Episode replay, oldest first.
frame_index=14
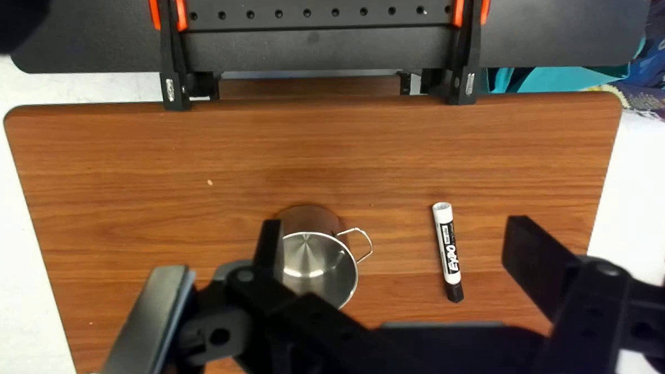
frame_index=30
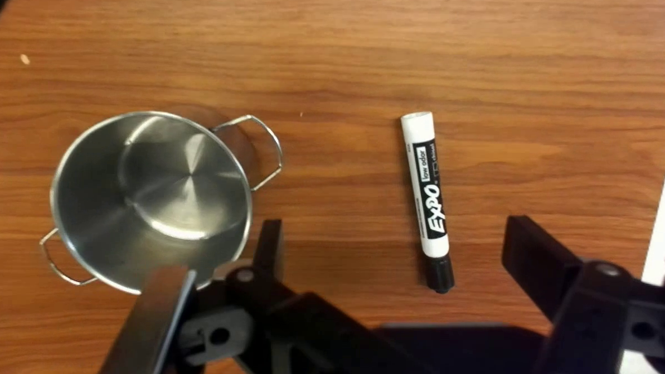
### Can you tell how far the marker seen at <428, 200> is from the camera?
approximately 0.264m

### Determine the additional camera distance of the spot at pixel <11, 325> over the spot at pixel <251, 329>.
approximately 0.188m

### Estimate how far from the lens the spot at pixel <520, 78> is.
approximately 0.261m

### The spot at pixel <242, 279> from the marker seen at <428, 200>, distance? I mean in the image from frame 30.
approximately 0.178m

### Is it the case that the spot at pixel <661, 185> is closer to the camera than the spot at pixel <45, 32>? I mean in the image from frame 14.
no

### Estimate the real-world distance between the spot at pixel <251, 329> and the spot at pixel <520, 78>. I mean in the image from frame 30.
approximately 0.235m

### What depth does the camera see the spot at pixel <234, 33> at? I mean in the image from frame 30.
approximately 0.246m

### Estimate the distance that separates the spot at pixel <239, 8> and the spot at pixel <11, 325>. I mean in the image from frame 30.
approximately 0.276m

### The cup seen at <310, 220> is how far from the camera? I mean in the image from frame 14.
approximately 0.392m

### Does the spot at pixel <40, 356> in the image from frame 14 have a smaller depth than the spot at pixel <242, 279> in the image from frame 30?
no

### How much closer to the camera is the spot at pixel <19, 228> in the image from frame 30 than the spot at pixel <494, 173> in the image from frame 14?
0.155m

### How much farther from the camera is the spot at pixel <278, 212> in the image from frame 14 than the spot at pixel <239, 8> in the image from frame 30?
0.189m

